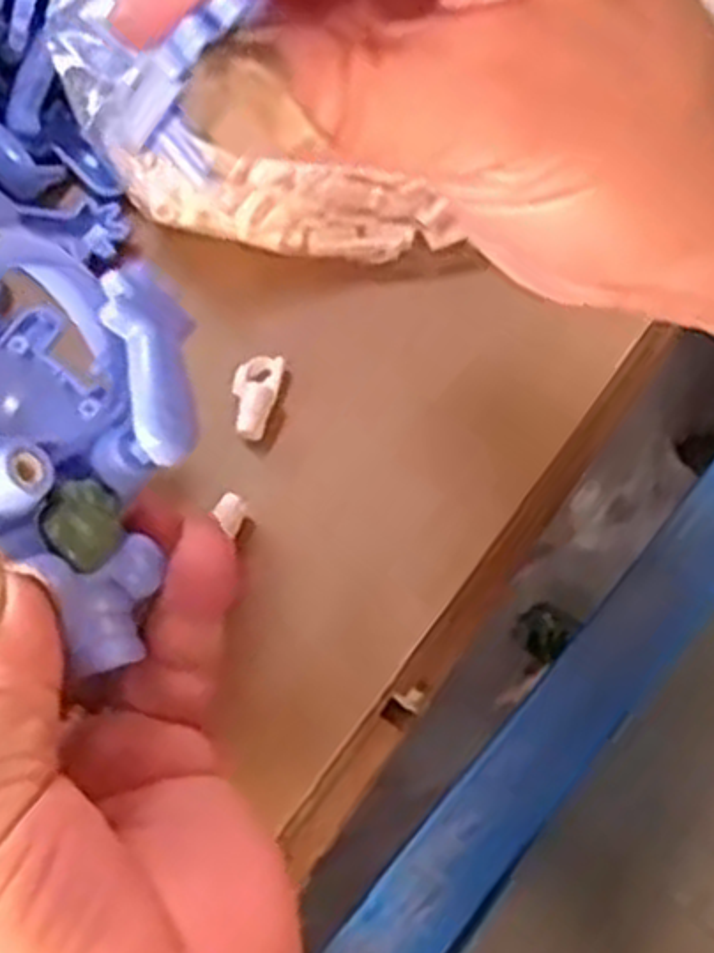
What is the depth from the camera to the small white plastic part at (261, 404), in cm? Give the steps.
Edge pixels: (273, 356), (246, 442)
True size across the line of sight ≈ 2.3 cm
Size in pixels = √((273 − 246)² + (442 − 356)²) = 90 px
Focal length ≈ 1250 px
Depth = focal length × true size / size in pixels = 1250 × 2.3 / 90 = 31.9 cm
